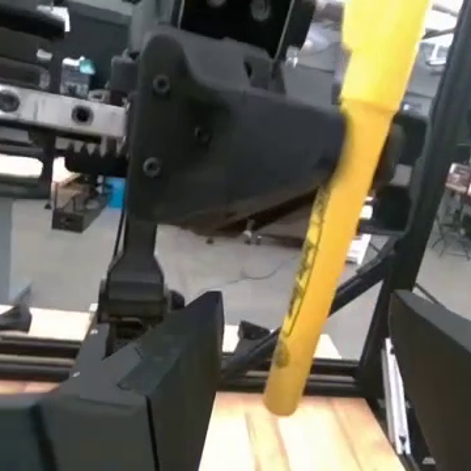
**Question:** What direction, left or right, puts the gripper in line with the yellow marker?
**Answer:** right

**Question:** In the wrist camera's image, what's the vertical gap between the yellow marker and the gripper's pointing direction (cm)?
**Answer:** up: 6.7 cm

